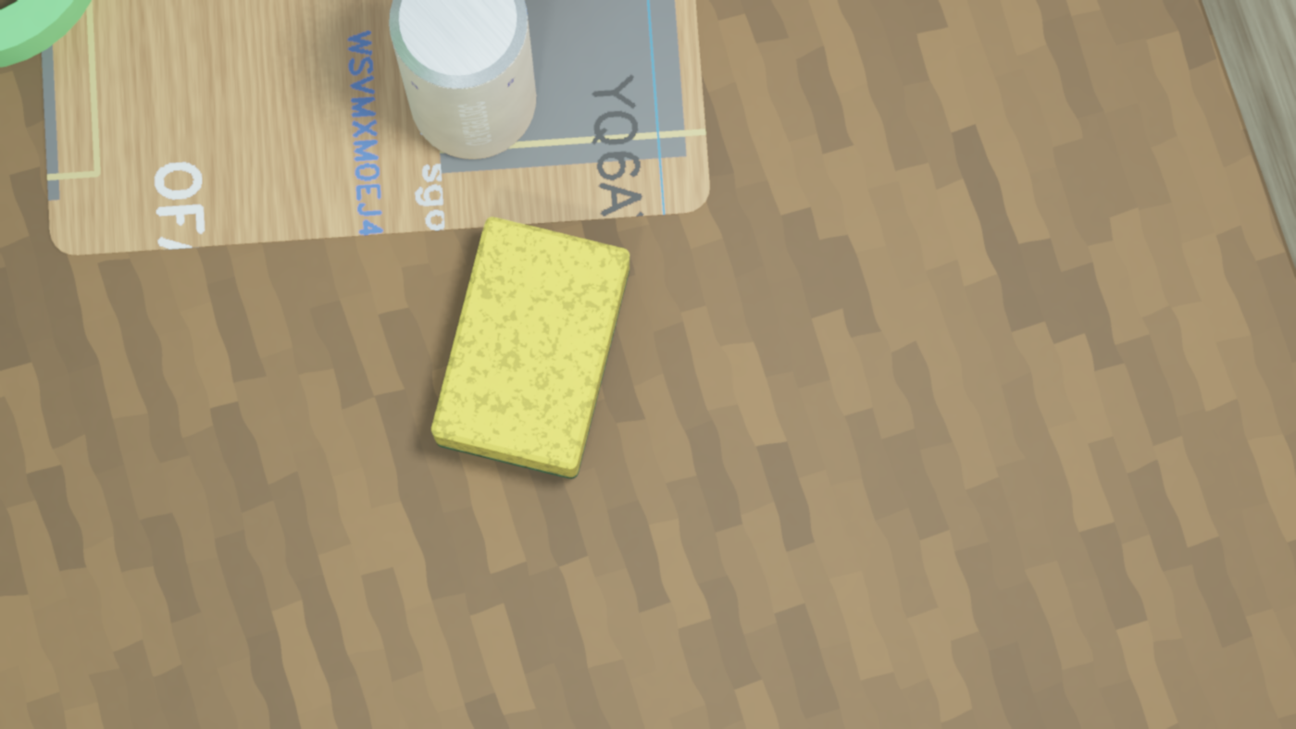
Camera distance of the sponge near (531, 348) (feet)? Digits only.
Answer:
5
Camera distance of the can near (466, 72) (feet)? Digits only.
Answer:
4
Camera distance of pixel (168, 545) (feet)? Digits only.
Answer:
5
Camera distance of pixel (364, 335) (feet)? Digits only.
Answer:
5
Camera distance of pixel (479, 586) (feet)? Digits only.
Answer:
5
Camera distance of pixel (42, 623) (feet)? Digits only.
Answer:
5
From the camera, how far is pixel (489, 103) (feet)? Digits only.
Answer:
4
